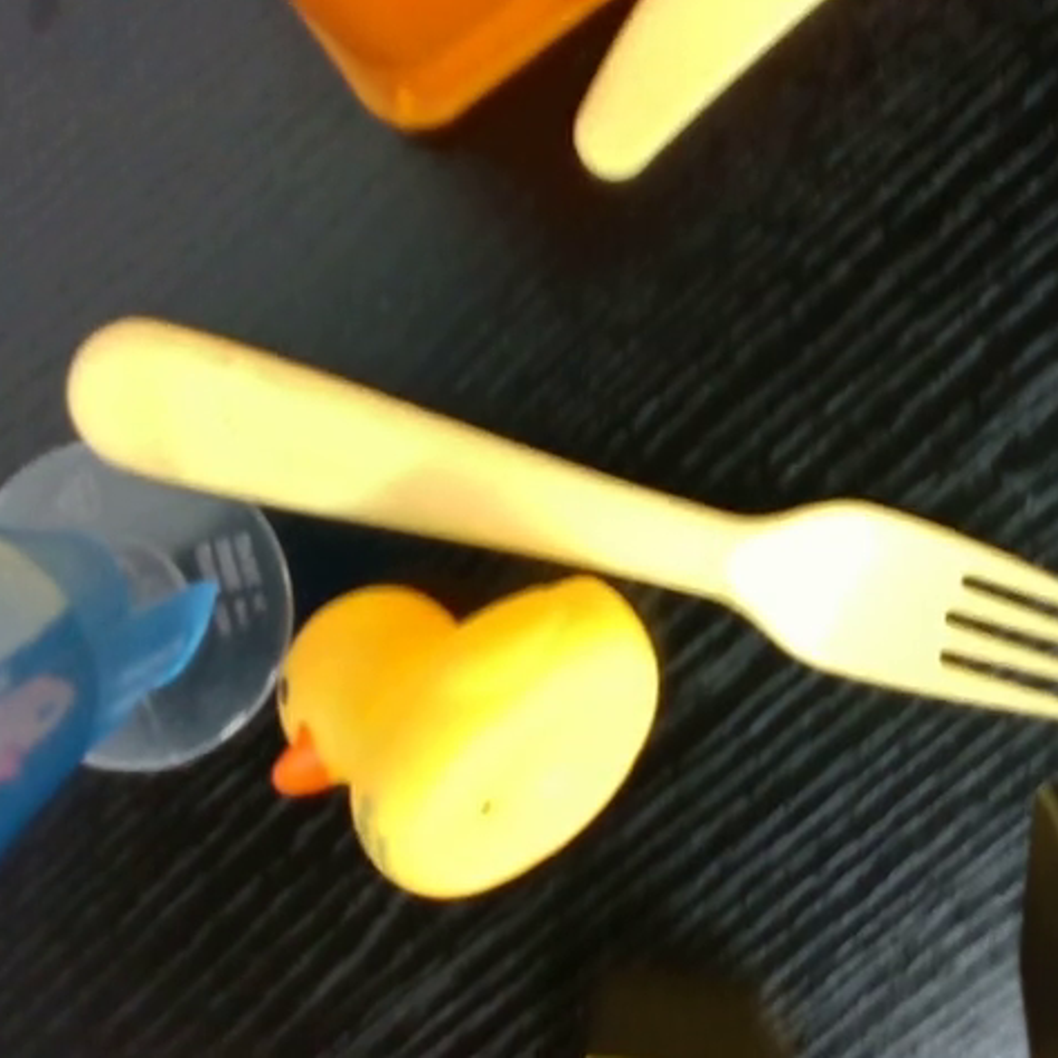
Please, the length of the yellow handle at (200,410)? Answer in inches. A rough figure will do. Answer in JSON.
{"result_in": 4}
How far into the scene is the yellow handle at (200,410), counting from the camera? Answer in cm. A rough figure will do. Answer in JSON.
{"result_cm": 21}
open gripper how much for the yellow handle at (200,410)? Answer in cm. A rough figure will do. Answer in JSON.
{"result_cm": 2}
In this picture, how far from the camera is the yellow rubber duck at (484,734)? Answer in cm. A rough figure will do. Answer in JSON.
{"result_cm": 18}
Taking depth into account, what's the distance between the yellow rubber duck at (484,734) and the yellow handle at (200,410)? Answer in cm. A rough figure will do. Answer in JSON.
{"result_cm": 7}
